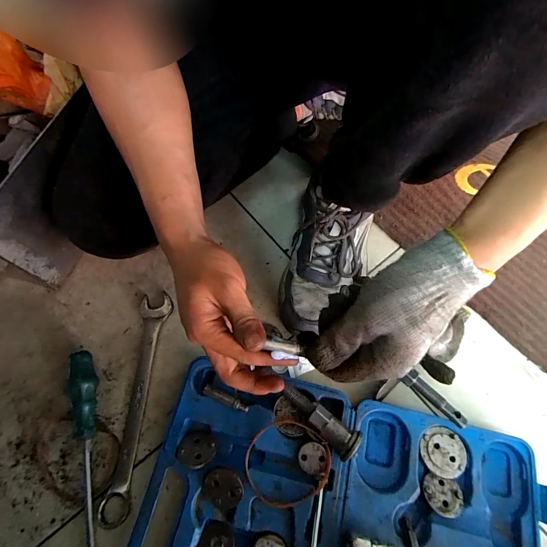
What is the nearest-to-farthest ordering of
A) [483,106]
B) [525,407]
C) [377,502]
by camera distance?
[483,106] < [377,502] < [525,407]

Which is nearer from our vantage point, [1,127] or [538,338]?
[538,338]

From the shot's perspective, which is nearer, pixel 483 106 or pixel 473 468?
pixel 483 106

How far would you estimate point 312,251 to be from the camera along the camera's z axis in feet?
1.292

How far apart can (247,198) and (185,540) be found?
43.0cm

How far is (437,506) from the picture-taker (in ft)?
1.090

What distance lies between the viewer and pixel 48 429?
36.5cm

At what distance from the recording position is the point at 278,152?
0.531 meters

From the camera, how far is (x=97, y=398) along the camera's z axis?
378mm

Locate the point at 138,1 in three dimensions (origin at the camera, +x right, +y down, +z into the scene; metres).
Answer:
(-0.132, -0.265, 0.309)

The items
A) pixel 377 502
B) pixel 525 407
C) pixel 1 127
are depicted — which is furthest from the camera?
pixel 1 127

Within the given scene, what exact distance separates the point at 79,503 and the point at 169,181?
14.04 inches

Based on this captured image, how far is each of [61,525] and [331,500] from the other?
28.5 cm

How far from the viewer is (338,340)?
0.784ft

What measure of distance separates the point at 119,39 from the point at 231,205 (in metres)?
0.241

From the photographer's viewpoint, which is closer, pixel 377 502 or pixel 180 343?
pixel 377 502

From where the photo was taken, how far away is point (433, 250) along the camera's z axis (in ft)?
0.745

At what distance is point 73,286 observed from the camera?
43.9 centimetres

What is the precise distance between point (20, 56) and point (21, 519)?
1.829 ft

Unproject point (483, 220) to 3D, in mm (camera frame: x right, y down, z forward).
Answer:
(148, -37, 224)

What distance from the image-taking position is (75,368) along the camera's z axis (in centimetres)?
36.6

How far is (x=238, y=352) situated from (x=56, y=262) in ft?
1.036

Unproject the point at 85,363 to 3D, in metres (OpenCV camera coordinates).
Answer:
(-0.222, 0.106, 0.374)
